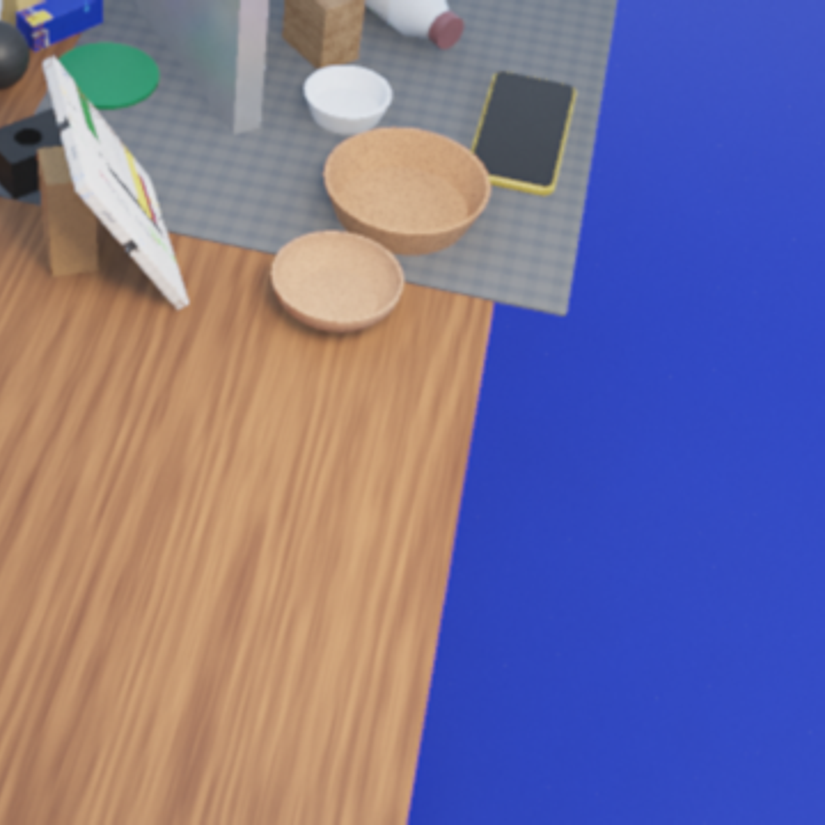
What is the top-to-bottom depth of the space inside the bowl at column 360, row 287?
2.3 centimetres
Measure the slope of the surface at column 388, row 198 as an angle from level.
0°
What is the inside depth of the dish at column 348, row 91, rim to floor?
1.7 centimetres
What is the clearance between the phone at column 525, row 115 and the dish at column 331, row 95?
7.5 centimetres
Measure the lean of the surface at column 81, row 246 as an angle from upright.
0°
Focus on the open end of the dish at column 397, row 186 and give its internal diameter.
12.1 centimetres
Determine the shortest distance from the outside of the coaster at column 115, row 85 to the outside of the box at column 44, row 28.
2.0 centimetres
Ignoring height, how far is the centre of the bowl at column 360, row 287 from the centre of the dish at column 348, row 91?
23.1 centimetres
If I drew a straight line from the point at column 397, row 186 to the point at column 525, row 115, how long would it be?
14.5 centimetres
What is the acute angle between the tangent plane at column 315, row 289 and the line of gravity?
90°
